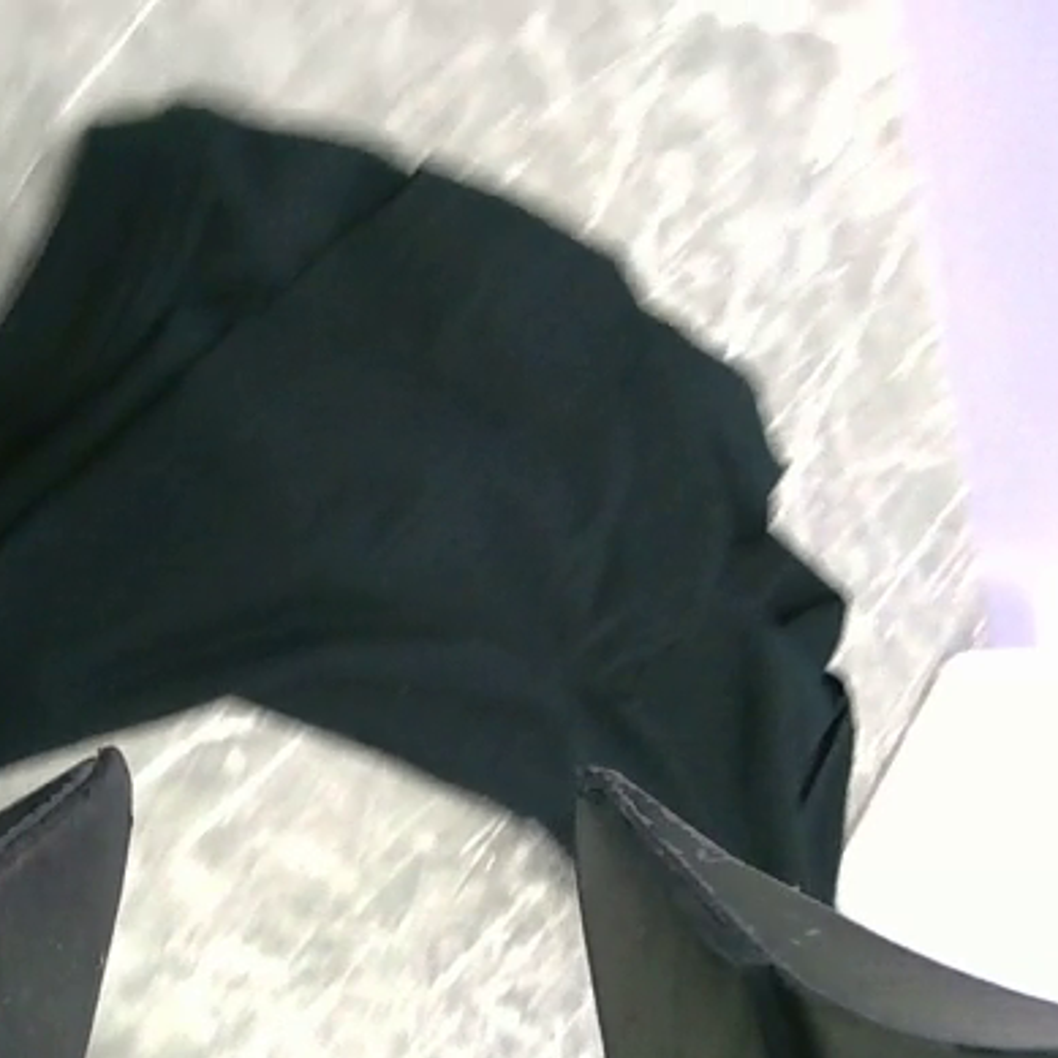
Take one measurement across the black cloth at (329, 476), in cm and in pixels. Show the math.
Real span ≈ 17.2 cm
Edge pixels: (300, 719), (370, 153)
Apparent span = √((370 - 300)² + (719 - 153)²) = 570 px
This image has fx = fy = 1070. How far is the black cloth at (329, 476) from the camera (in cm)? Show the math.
Distance from the camera = focal length × real span / apparent span = 1070 × 17.2 / 570 = 32.3 cm
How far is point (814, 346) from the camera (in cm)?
54.8
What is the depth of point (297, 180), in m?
0.294
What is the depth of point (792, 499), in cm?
57.0
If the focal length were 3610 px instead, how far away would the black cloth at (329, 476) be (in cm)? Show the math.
Distance from the camera = focal length × real span / apparent span = 3610 × 17.2 / 570 = 108.9 cm
